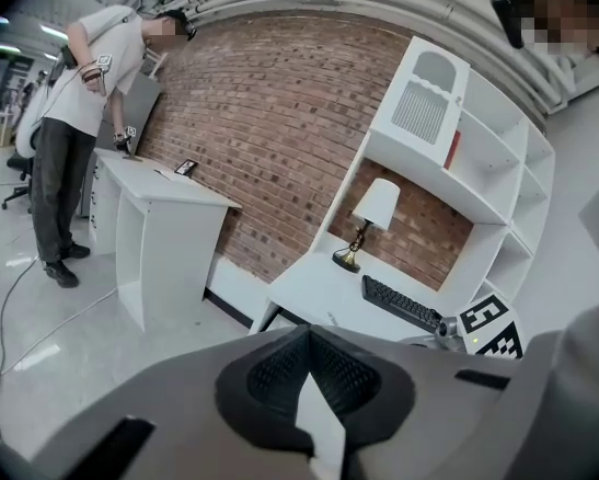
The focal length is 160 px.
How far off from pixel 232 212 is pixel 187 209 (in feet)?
1.274

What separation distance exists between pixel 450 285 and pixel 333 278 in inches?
26.71

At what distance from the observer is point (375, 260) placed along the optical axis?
77.0 cm

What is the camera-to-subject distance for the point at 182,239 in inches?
27.17

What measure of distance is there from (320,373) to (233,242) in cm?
106.5

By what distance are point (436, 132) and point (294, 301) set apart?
732mm

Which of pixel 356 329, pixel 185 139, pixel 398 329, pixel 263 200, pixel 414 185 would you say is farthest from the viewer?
pixel 185 139

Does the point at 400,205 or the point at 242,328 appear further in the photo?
the point at 242,328

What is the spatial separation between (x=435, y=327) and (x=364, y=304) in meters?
0.256

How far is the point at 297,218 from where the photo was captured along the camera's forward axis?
932 millimetres

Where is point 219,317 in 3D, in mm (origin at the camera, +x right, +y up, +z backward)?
(-563, -535, -1033)

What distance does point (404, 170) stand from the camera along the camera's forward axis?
64.7 cm

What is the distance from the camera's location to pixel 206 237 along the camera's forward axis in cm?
84.7

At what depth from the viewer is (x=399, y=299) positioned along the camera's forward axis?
44.9 centimetres

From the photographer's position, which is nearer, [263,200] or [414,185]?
[414,185]

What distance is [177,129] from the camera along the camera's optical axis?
1.095m

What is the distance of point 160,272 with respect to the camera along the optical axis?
0.630 m

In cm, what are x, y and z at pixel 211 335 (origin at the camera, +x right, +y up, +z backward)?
(-54.5, -58.5, -86.9)

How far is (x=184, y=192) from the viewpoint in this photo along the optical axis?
67.4 cm

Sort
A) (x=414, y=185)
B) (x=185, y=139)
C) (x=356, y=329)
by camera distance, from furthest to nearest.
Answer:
1. (x=185, y=139)
2. (x=414, y=185)
3. (x=356, y=329)

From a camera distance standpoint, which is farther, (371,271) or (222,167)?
(222,167)

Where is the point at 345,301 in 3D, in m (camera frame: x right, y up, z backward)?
(0.107, -0.145, -0.364)

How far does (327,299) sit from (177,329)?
983mm
